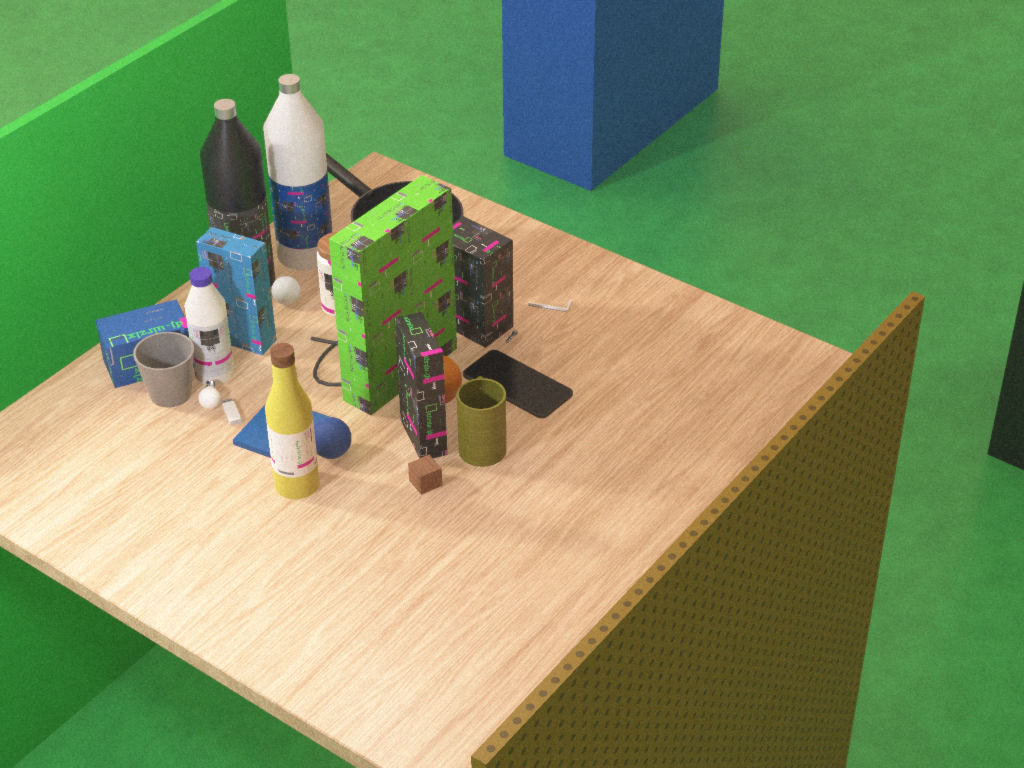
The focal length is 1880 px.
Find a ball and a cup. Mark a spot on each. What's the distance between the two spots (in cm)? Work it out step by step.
Ball: at (332, 437), depth ≈ 252.2 cm
Cup: at (166, 367), depth ≈ 267.2 cm
Difference in the image plane ≈ 26.7 cm
Depth difference = 267.2 - 252.2 = 15.0 cm
Distance = √(difference in the image plane² + depth difference²) = √(26.7² + 15.0²) = 30.6 cm
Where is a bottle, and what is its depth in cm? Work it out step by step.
Pixel: (297, 176)
Edges: (268, 174), (326, 169)
Size in pixels = √((326 - 268)² + (174 - 169)²) = 58 px
Real size ≈ 8.5 cm
Distance = focal length × real size / size in pixels = 1880 × 8.5 / 58 = 275.5 cm
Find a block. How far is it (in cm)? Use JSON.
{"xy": [425, 474], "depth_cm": 248.7}
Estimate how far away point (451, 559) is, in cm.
241.3
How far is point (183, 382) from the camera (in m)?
2.621
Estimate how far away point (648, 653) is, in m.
2.258
